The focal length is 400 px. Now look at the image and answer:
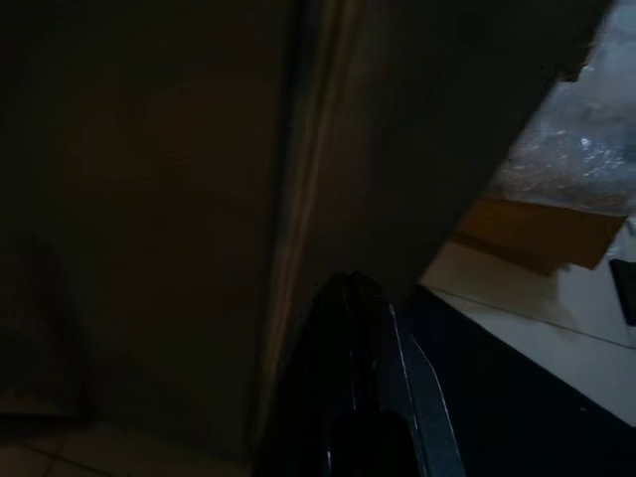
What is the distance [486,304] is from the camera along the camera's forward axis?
1004mm

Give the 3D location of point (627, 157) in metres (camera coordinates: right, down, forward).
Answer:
(0.636, -0.171, 0.806)

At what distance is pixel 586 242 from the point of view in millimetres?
883

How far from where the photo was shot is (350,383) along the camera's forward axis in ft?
0.23

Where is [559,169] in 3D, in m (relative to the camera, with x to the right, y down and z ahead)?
(0.480, -0.141, 0.779)

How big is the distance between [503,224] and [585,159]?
20.1 cm

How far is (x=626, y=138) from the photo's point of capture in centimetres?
81.0

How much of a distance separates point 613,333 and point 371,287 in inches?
48.15

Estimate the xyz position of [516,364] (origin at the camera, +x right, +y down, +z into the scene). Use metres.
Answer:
(0.464, 0.289, 0.922)

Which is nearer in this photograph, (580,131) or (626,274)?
(580,131)

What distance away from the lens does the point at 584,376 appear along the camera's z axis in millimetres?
935

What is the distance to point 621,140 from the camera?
807 mm

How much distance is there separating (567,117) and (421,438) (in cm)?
90.4

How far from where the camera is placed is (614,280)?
1136 mm

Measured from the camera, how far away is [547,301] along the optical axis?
1047 millimetres

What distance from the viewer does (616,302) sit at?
3.574 feet

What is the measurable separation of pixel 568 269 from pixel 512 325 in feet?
1.01

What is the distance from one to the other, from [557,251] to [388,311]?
3.202ft

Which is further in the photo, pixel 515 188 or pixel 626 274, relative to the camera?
pixel 626 274

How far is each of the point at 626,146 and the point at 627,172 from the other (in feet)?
0.18
